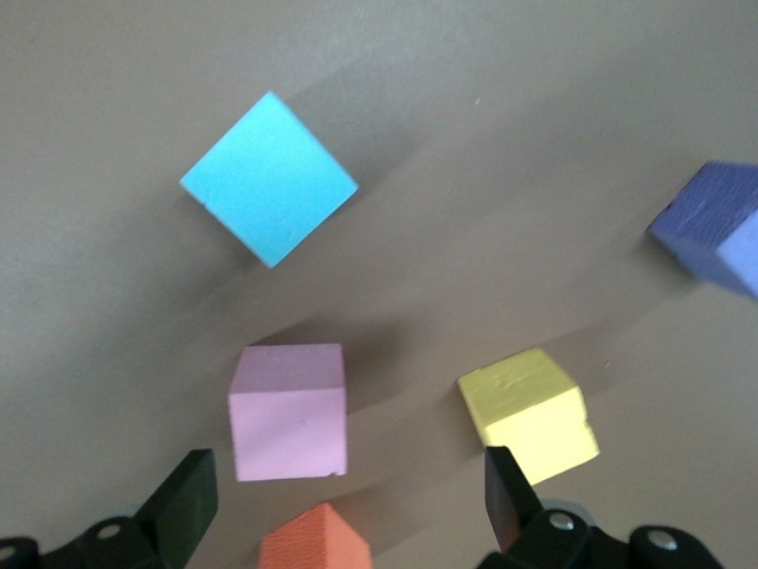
Which way should the gripper drift, left or right, to bump into the yellow block located at (525, 403)?
A) left
B) right
Answer:
B
After mirroring the image left-to-right, would the pink block located at (288, 411) sit to the left or right of the yellow block located at (525, 403)?
A) right
B) left
Answer:
A
If y grows downward from the top of the photo, does the pink block located at (288, 411) have a bigger y than the orange block located at (316, 539)?
A) yes
B) no
Answer:
B
